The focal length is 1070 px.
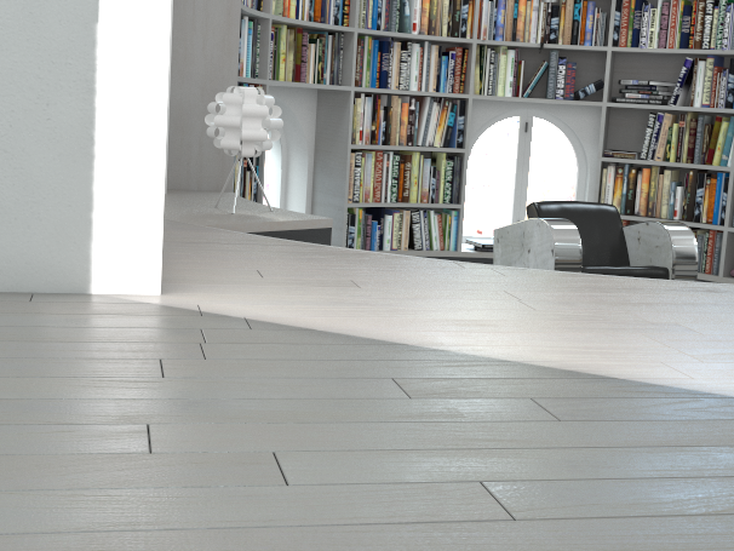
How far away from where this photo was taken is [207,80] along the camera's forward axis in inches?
210

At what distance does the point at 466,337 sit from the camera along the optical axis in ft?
7.61

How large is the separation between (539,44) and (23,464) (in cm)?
657

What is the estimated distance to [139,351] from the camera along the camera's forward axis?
2009 mm

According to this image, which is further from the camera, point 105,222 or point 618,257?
point 618,257

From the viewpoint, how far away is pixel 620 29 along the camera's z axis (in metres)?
7.38

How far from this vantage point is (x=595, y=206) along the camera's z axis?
594 cm

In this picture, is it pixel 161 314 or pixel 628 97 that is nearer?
pixel 161 314

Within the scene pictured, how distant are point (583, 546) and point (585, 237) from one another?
15.4 ft

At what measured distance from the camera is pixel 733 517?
4.45 ft

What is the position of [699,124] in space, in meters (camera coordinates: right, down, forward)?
(2.23, -1.02, 7.23)

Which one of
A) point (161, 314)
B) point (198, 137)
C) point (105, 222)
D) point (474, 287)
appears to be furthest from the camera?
point (198, 137)

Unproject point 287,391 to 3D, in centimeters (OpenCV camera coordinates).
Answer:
(-13, 19, 180)

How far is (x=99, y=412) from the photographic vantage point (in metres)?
1.62

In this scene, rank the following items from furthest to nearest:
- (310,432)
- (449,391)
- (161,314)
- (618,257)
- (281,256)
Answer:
(618,257), (281,256), (161,314), (449,391), (310,432)

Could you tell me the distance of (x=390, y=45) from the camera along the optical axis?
7.28 m

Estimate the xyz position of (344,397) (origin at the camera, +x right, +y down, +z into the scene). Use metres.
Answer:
(-0.04, 0.20, 1.79)

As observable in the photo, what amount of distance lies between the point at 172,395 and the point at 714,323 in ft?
4.87

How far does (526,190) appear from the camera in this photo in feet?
26.5

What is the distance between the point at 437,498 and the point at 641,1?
6.57 meters

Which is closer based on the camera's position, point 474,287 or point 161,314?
point 161,314

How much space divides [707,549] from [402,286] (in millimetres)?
1714

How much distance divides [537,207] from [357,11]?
203 centimetres
